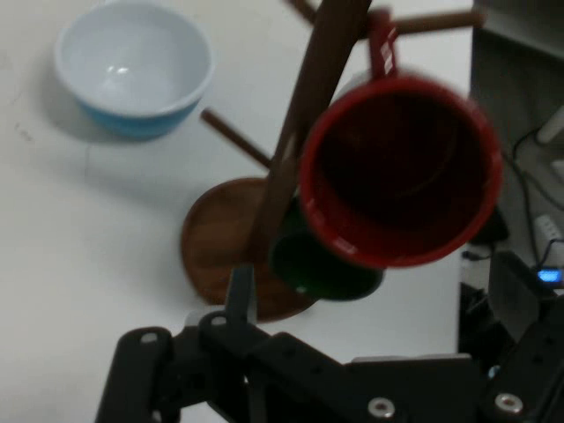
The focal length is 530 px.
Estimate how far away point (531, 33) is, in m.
1.34
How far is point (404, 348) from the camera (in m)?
0.48
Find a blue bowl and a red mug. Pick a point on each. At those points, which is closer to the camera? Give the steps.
Blue bowl: at (134, 62), depth ≈ 55.1 cm
Red mug: at (400, 171), depth ≈ 35.9 cm
Compare the depths: 35.9 < 55.1
Closer: red mug
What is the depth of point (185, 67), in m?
0.54
